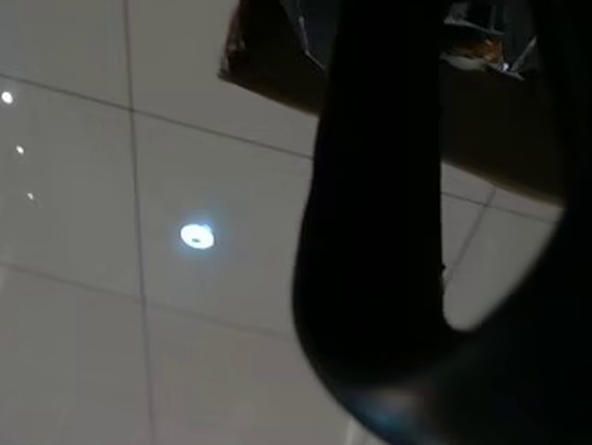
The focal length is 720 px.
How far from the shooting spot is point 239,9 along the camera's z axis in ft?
2.007

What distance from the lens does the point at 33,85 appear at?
0.974m

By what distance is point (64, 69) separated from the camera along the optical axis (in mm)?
941

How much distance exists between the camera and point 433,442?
5.3 cm

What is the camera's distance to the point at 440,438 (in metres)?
0.052

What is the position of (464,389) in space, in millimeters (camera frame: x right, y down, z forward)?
(12, 12, 50)

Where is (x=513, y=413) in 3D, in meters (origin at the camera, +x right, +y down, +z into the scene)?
(0.015, 0.013, 0.047)

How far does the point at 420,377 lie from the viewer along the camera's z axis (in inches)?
2.07

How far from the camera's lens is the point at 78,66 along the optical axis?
0.932 metres

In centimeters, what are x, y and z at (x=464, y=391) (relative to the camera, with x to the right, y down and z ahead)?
(1.2, 1.2, 5.0)

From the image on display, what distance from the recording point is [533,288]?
48 millimetres

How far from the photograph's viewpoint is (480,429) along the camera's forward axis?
49 mm
